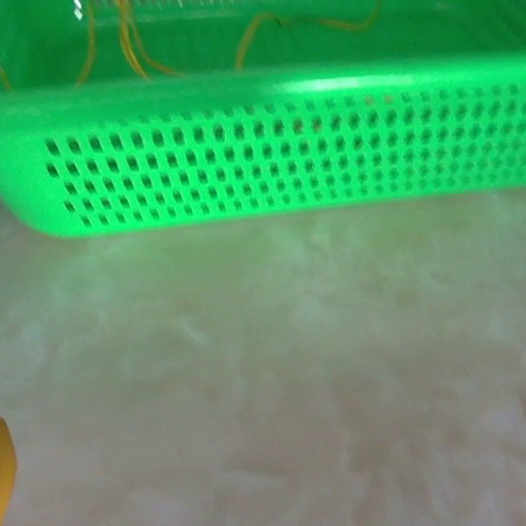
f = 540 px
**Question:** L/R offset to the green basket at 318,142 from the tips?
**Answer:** I'd say 0.016m to the right.

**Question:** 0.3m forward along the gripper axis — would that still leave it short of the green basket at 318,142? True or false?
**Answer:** false

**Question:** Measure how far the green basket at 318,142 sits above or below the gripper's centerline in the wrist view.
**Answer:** Nudge it 0.017m up.

